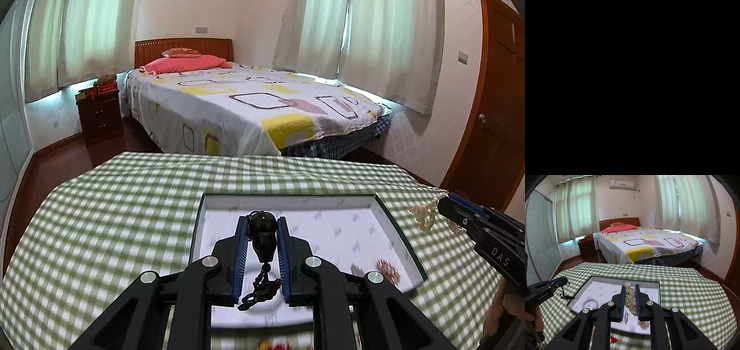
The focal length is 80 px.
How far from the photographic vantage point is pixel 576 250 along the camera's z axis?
2121 mm

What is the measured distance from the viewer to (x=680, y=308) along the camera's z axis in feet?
0.752

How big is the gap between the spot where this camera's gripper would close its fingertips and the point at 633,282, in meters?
0.220

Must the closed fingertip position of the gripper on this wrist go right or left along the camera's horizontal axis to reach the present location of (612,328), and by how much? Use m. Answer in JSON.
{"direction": "left", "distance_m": 0.047}

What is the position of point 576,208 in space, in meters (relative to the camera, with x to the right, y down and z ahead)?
(-1.497, -1.643, 1.484)

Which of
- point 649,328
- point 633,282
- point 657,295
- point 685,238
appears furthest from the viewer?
point 685,238

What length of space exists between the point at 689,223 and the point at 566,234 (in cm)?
293.9

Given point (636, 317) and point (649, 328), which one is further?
point (636, 317)

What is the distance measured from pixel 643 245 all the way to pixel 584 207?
2.305 m

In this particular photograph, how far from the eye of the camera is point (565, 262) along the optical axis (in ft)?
6.662

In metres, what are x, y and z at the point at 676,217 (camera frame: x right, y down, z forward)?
(0.963, -1.026, 1.279)

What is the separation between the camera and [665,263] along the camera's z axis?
2.458 feet

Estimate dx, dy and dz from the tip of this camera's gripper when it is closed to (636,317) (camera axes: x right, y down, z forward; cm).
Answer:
(2.0, 12.3, 9.9)

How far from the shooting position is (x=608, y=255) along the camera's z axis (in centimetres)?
102.2

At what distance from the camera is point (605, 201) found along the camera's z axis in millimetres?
1876

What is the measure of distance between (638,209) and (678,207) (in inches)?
66.17

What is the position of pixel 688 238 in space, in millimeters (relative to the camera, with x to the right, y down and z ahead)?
(1015, -505, 1076)

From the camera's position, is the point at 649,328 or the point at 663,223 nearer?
the point at 649,328

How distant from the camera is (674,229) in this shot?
1.422 m

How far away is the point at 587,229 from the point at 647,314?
2.546 m

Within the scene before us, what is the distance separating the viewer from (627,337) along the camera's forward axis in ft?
0.560

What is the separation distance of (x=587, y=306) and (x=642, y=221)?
286.3 cm

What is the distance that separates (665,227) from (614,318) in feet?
6.634

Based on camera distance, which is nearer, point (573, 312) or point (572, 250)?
point (573, 312)

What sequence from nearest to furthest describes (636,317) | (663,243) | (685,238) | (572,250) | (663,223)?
(636,317) → (663,243) → (685,238) → (663,223) → (572,250)

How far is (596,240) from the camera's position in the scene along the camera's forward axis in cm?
222.0

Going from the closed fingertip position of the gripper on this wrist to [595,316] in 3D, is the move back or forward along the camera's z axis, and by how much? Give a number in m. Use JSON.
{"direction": "back", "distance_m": 0.065}
